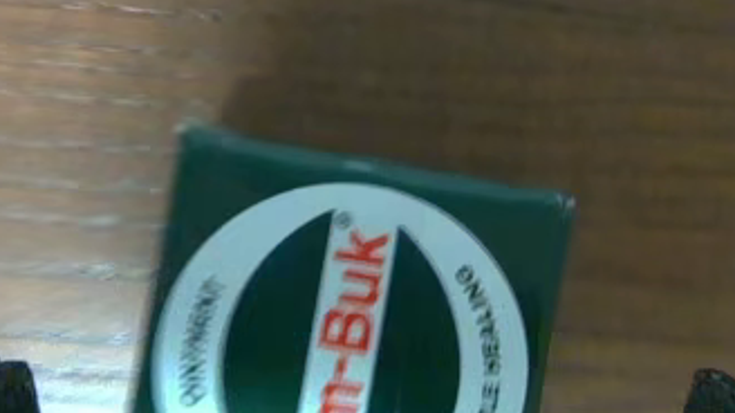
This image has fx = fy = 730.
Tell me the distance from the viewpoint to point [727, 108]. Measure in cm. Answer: 13.7 centimeters
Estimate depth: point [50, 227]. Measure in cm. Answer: 13.5 centimeters
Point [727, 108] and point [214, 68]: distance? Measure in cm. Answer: 9.7 centimeters
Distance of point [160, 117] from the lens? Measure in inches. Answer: 5.3 inches
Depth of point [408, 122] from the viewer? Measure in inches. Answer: 5.3 inches
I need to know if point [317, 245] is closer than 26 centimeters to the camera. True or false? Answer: true
